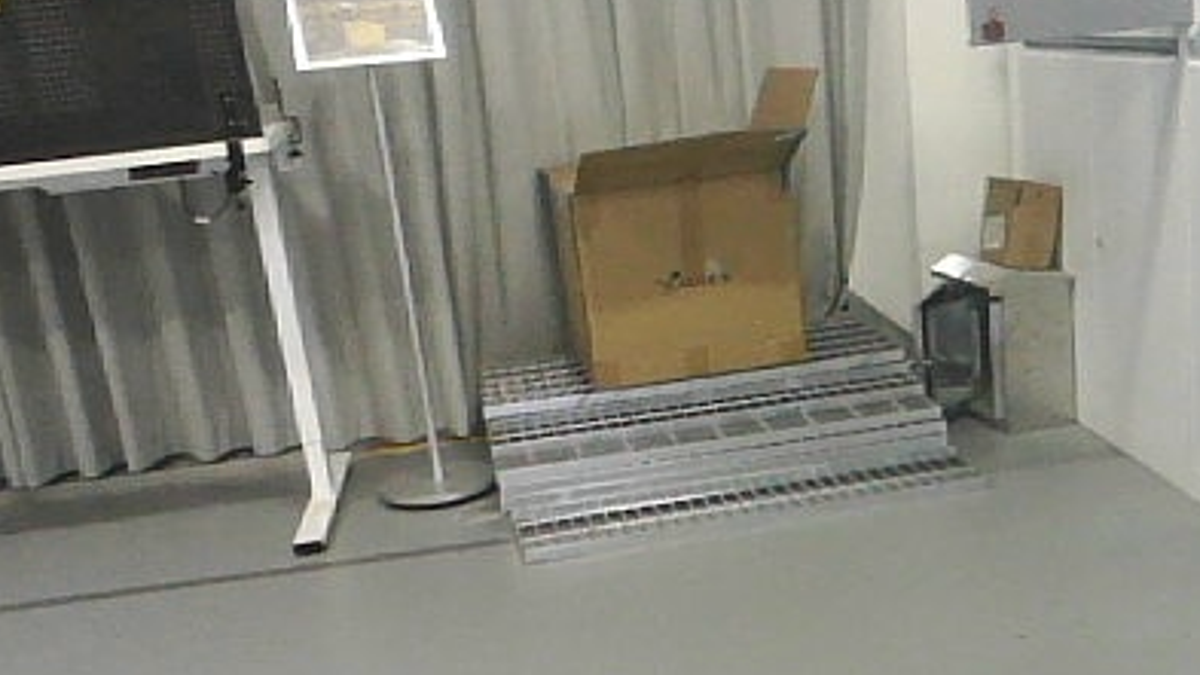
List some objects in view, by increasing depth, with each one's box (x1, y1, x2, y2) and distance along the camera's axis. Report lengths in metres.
- metal grate platform: [482, 318, 980, 562]; 3.117 m
- brown cardboard box: [547, 67, 818, 388]; 3.284 m
- brown cardboard box: [980, 177, 1063, 269]; 3.430 m

